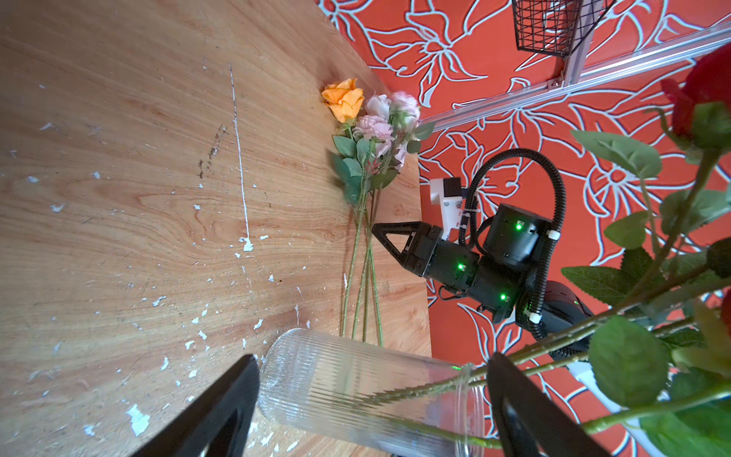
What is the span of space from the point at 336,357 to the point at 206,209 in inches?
6.94

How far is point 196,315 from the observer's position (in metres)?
0.22

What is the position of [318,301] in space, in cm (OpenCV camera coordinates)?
(-7.0, 10.2, 34.3)

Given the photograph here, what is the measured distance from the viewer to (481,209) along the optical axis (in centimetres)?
73.3

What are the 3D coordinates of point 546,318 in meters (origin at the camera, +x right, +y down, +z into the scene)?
(0.194, 0.103, 0.284)

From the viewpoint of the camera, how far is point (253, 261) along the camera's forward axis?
0.27 metres

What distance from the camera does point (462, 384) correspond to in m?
0.19

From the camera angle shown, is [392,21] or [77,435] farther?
[392,21]

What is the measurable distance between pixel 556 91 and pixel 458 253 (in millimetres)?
584

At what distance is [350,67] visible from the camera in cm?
47.8

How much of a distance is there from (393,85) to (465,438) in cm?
65.7

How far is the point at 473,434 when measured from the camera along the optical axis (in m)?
0.17

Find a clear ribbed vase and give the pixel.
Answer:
(356,380)

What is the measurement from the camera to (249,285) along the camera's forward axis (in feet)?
0.85

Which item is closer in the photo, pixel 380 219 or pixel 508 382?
pixel 508 382

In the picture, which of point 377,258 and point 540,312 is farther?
point 377,258

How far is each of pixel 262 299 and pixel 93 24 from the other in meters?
0.24

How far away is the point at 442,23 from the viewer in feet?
1.60
